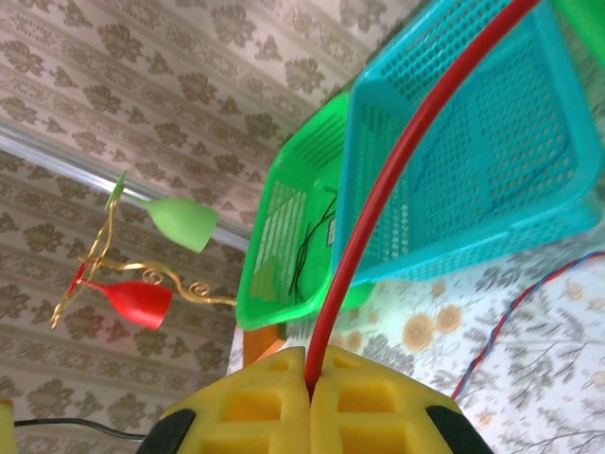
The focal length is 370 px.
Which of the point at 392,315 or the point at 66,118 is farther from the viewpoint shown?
the point at 66,118

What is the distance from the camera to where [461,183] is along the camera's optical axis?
44.3 cm

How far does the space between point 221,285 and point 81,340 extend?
0.330 metres

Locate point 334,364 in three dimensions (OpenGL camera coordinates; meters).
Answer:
(0.006, -0.031, -0.082)

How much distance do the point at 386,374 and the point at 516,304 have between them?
1.029 ft

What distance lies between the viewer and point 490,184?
407mm

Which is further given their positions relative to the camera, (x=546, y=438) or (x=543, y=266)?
(x=543, y=266)

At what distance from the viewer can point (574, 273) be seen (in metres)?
0.303

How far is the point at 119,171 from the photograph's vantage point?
86.5 cm

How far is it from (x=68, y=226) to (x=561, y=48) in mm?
881

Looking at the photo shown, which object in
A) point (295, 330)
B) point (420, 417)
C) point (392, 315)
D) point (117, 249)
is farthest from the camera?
point (117, 249)

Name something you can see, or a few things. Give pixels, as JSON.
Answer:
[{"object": "red cable", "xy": [378, 209]}]

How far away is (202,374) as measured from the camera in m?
0.825

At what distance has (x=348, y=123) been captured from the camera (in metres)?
0.522

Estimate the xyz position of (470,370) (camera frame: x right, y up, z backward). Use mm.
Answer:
(155, -135, -344)

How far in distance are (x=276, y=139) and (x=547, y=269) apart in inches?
21.48

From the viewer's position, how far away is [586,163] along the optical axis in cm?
22.2

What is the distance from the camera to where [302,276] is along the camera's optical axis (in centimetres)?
66.3
